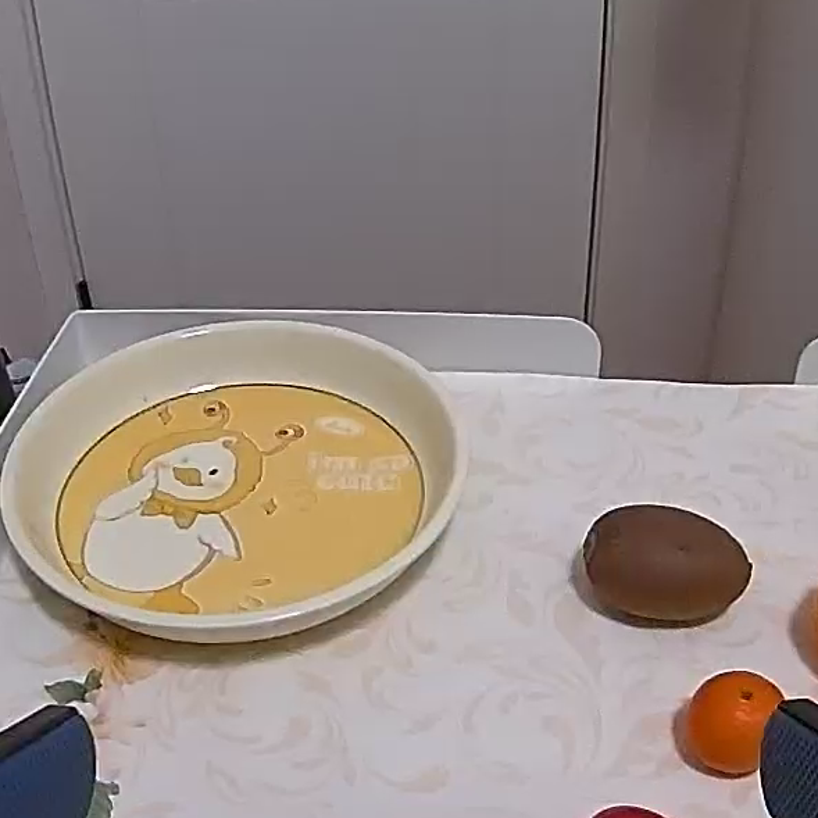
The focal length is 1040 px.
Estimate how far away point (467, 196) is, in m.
1.378
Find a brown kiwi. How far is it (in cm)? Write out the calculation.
Pixel: (665, 565)
Endpoints: (581, 548), (744, 588)
Size in the image = √((744 − 581)² + (588 − 548)²) = 168 px
Physical size ≈ 6.6 cm
Depth = focal length × physical size ÷ size in the image = 1040 × 6.6 ÷ 168 = 40.9 cm
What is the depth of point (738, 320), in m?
1.350
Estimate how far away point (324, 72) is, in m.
1.273
